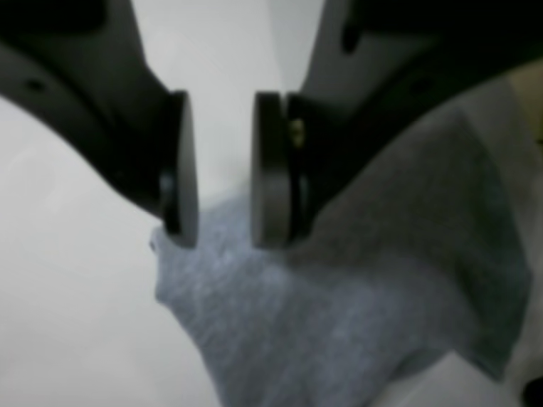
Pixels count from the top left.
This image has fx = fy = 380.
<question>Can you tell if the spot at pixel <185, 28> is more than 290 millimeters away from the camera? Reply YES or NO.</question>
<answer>NO</answer>
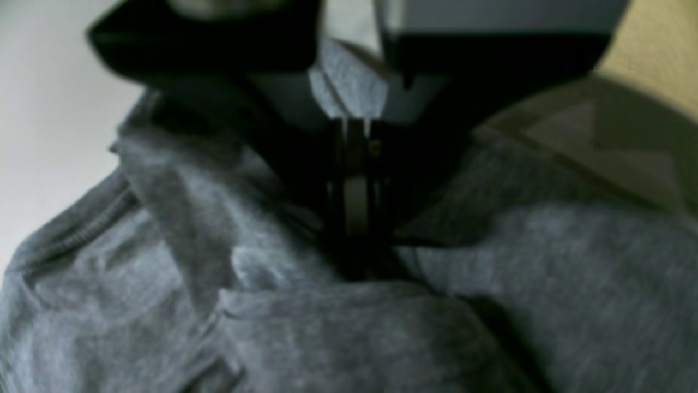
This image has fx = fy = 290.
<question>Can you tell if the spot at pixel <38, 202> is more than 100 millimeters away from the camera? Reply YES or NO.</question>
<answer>YES</answer>
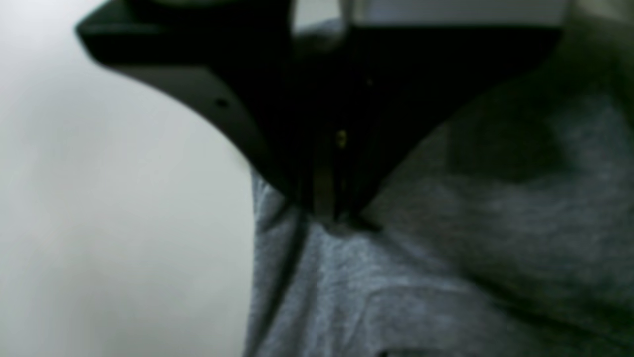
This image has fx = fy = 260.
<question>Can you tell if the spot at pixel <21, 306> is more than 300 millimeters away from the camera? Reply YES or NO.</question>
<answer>NO</answer>
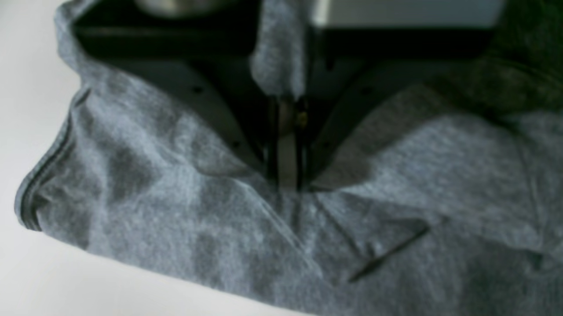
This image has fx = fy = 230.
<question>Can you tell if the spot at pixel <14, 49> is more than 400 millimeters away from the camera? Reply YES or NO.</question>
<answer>NO</answer>
